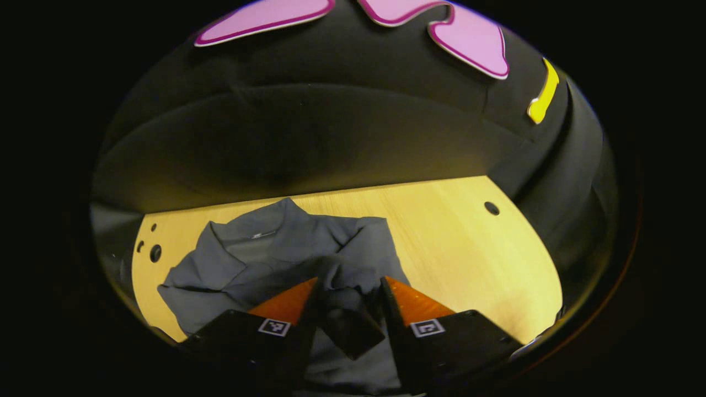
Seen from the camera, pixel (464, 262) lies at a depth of 25 cm.
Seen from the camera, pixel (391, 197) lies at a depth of 36 cm.
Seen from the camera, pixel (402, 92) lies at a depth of 15 cm.
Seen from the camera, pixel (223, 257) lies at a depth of 22 cm.
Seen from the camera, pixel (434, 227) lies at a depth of 30 cm.
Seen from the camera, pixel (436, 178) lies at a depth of 40 cm.
